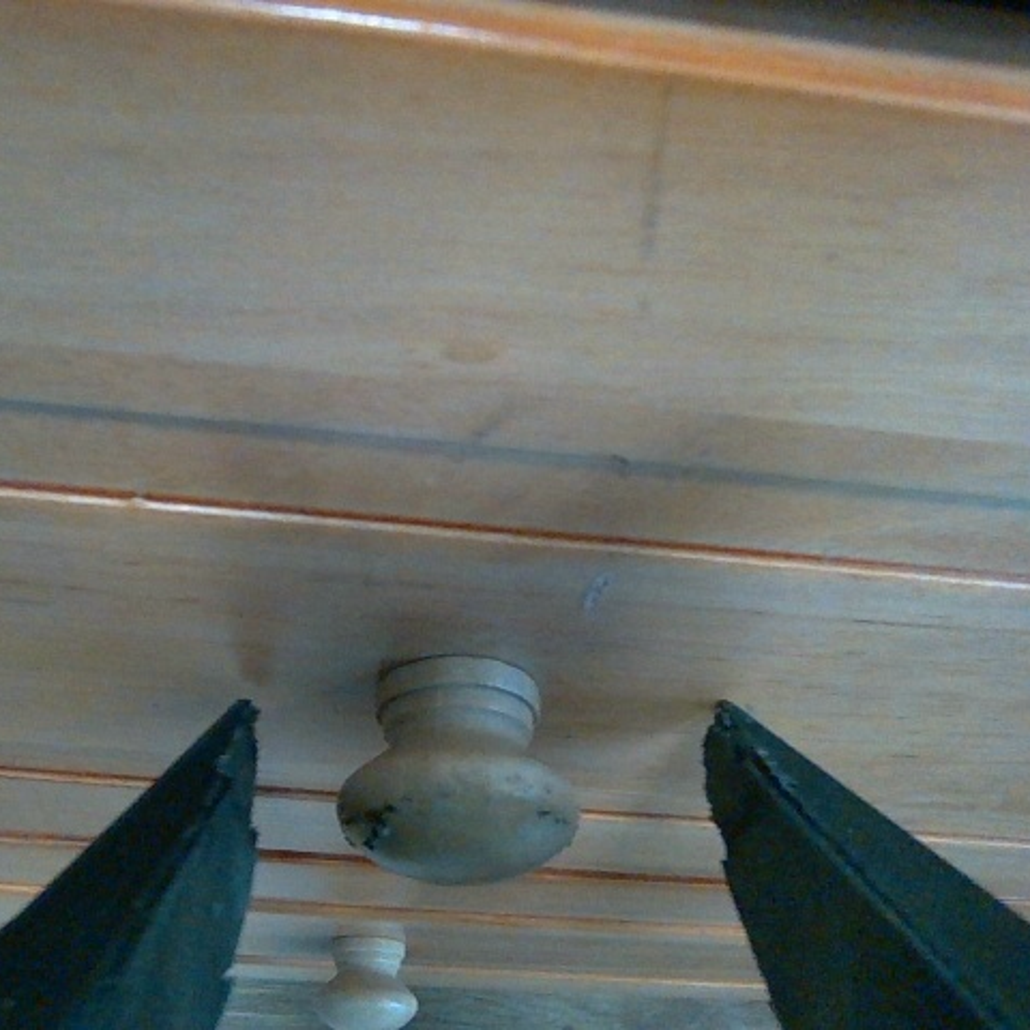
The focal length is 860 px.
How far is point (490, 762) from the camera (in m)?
0.082
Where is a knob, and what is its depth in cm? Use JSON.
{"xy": [458, 771], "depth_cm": 8.1}
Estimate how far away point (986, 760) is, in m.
0.108
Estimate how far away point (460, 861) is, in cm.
8.6
